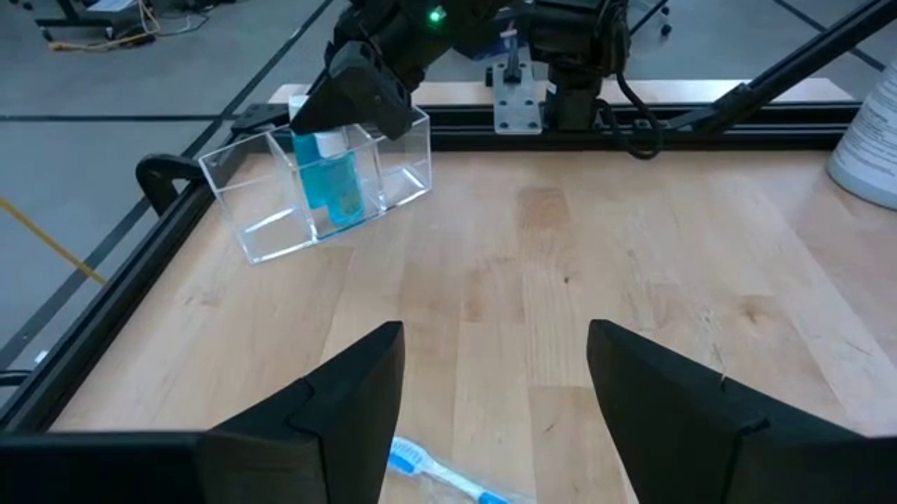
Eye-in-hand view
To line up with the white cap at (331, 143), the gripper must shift left.
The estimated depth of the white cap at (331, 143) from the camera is 36 centimetres.
